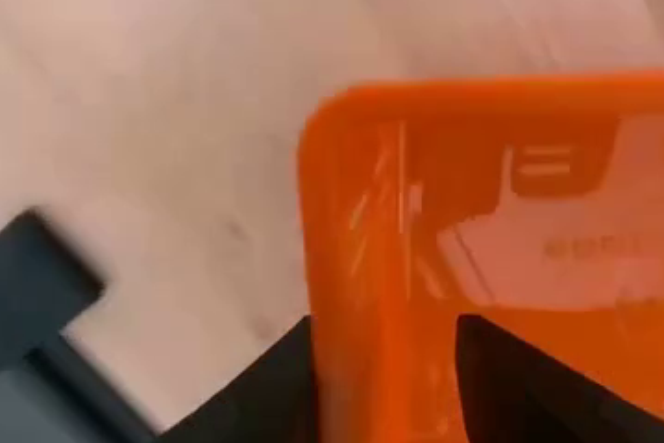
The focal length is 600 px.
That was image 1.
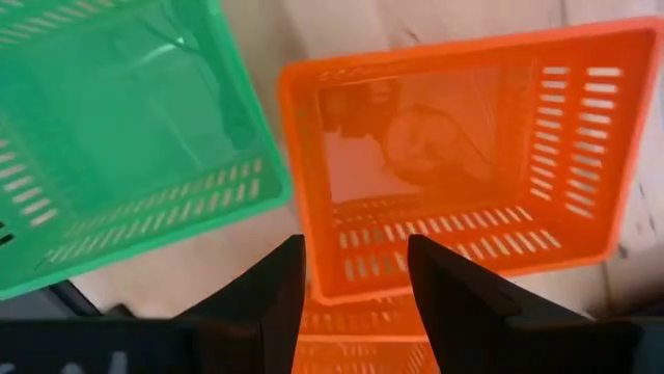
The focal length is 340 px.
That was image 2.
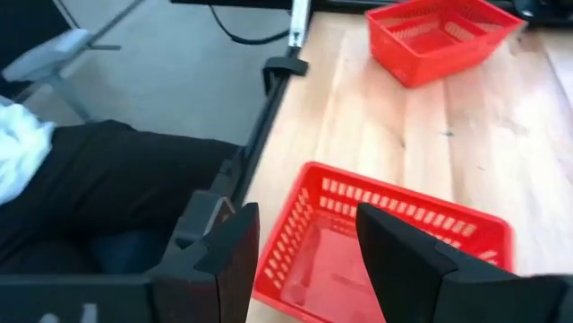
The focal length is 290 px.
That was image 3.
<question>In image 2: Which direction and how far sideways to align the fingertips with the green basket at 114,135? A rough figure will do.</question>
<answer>left by 5in</answer>
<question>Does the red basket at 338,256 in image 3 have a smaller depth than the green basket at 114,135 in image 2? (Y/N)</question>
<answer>N</answer>
